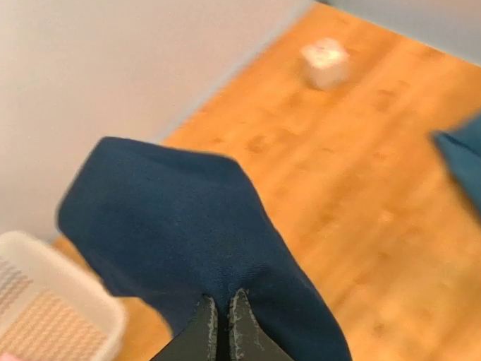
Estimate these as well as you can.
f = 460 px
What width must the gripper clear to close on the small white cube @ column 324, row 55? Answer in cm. Best guess: 7.7 centimetres.
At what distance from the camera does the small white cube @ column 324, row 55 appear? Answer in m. Roughly 0.824 metres.
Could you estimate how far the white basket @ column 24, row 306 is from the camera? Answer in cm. I'd say 72.9 centimetres.
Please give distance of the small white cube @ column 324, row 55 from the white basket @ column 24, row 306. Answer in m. I'd say 0.672 metres.
